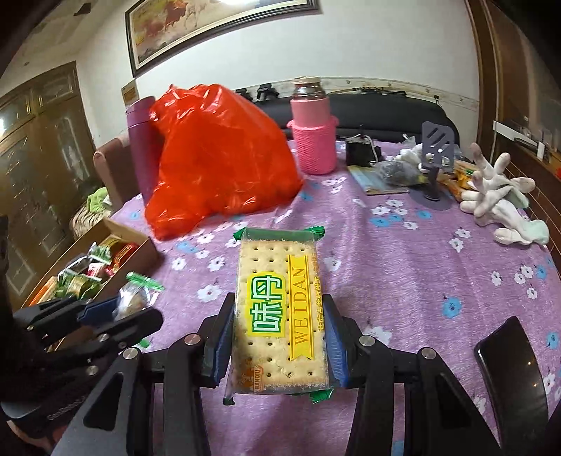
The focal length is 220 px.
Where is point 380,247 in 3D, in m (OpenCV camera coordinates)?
(0.116, 0.007, 0.223)

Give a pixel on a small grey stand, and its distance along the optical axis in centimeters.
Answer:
(437, 154), 24.7 centimeters

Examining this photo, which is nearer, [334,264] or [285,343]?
[285,343]

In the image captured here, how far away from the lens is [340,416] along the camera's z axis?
0.11 metres

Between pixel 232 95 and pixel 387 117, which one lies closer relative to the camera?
pixel 232 95

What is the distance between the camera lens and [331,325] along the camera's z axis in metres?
0.09

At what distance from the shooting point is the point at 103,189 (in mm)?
1412

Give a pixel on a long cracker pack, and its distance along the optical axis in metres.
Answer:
(281, 309), 0.106 metres

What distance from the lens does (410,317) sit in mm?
155

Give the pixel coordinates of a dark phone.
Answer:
(512, 365)

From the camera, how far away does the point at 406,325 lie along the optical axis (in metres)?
0.15

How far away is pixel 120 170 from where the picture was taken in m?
1.04

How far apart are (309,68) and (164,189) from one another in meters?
1.52

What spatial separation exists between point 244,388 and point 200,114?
0.29 metres

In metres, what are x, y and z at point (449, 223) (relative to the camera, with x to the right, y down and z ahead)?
(0.242, -0.025, 0.231)

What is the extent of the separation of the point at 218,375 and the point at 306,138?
1.198 feet

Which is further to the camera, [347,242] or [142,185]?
[142,185]

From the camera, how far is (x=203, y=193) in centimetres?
28.6

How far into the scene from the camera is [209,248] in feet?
0.87

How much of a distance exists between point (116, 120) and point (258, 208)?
9.657ft
